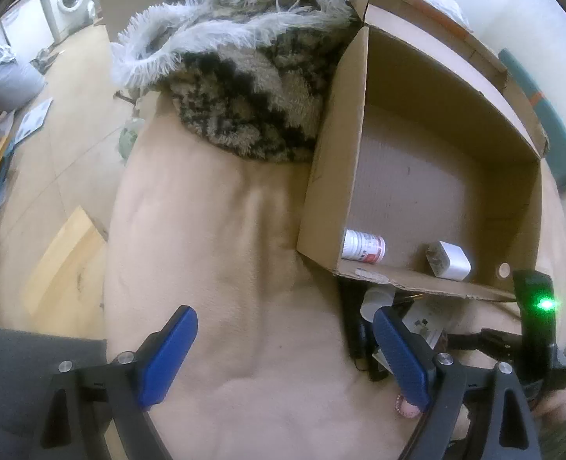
<question>What's the distance from my viewpoint to the point at (352, 141), in millimetres? Reply in plain English.</question>
<answer>128 mm or so.</answer>
<question>I'd like the distance from the camera to the point at (135, 220). (Unit: millimetres) Reply in plain English.</question>
<answer>Looks like 197 mm.</answer>
<question>What's the camera depth reading for the white charger block at (450, 260), in millimetres? Reply in plain English.</question>
<answer>The white charger block at (450, 260) sits about 206 mm away.</answer>
<question>Straight-line distance, the open cardboard box at (437, 103) to the beige blanket at (225, 271), in millimetres? Reply in plain English.</question>
<answer>About 264 mm.</answer>
<question>From the camera's point of view, how much farther is the point at (166, 114) than the furry patterned throw at (248, 91), in millimetres? Reply in plain English.</question>
<answer>by 52 mm</answer>
<question>Depth estimate for the open cardboard box at (437, 103), please. (Unit: millimetres) Reply in plain English.</question>
<answer>Maybe 185 mm.</answer>
<question>What is the direct line distance between the red label at (363, 245) and the white charger block at (450, 260), in millimetres? Reply in plain English.</question>
<answer>It comes to 104 mm.</answer>
<question>What is the direct line distance between the point at (135, 220) and the furry patterned throw at (248, 91), in millimetres? Reply in plain English.</question>
<answer>Approximately 157 mm.</answer>
